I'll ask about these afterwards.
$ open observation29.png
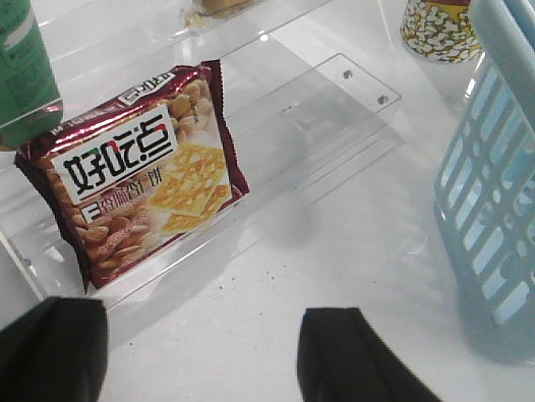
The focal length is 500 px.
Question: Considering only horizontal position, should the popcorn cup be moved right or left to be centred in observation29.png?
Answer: Left

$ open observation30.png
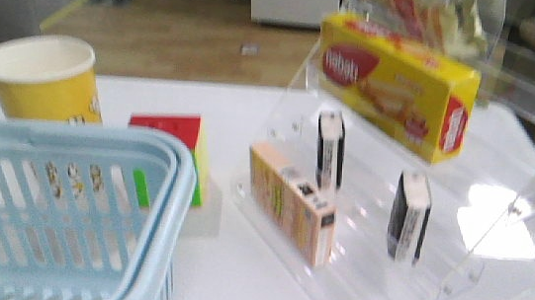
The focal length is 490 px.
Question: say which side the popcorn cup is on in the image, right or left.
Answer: Left

